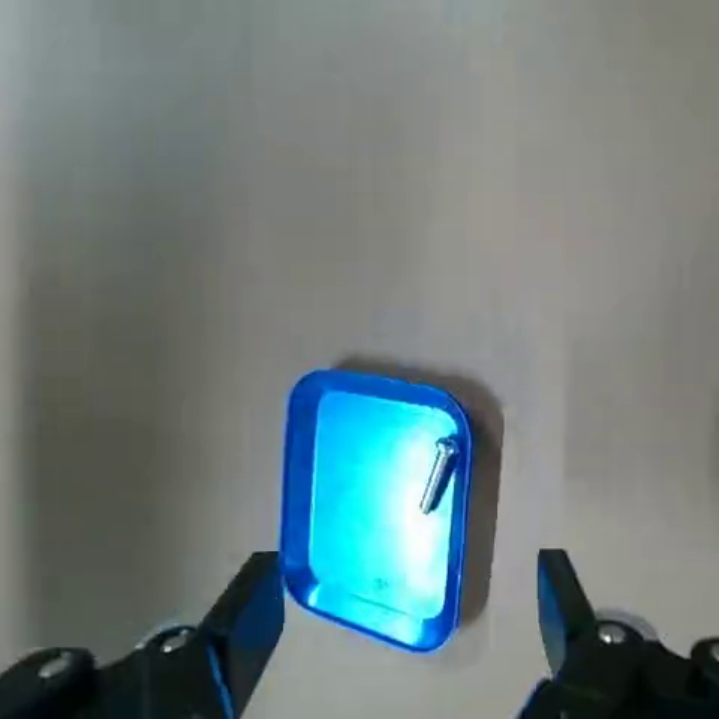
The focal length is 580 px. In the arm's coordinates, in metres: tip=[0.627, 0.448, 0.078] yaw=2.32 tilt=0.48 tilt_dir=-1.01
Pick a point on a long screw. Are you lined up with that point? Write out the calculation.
Long screw: pixel (439, 475)
Spot straight below the gripper: (514, 497)
Offset right in the image ≈ -0.026 m
Offset up in the image ≈ 0.008 m
Image right, in the arm's axes = (cos(yaw), sin(yaw)) = (cos(2.32), sin(2.32)) = (-0.681, 0.732)
Image up, in the arm's axes = (-sin(yaw), cos(yaw)) = (-0.732, -0.681)
Move = offset right × image right + offset up × image up = -0.026 × (-0.681, 0.732) + 0.008 × (-0.732, -0.681) = (0.012, -0.024) m
Target = tip + move = (0.627, 0.448) + (0.012, -0.024) = (0.639, 0.424) m
Length of the move = √(0.012² + (-0.024)²) = 0.027 m
Lined up (within 0.02 m)? 0.027 ≥ 0.02, so no
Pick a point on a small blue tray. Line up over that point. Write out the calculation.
Small blue tray: pixel (357, 510)
Spot straight below the gripper: (514, 497)
Offset right in the image ≈ -0.070 m
Offset up in the image ≈ -0.012 m
Image right, in the arm's axes = (cos(yaw), sin(yaw)) = (cos(2.32), sin(2.32)) = (-0.681, 0.732)
Image up, in the arm's axes = (-sin(yaw), cos(yaw)) = (-0.732, -0.681)
Move = offset right × image right + offset up × image up = -0.070 × (-0.681, 0.732) + (-0.012) × (-0.732, -0.681) = (0.056, -0.043) m
Target = tip + move = (0.627, 0.448) + (0.056, -0.043) = (0.683, 0.405) m
Length of the move = √(0.056² + (-0.043)²) = 0.071 m
Lined up already (within 0.02 m)? 0.071 ≥ 0.02, so no
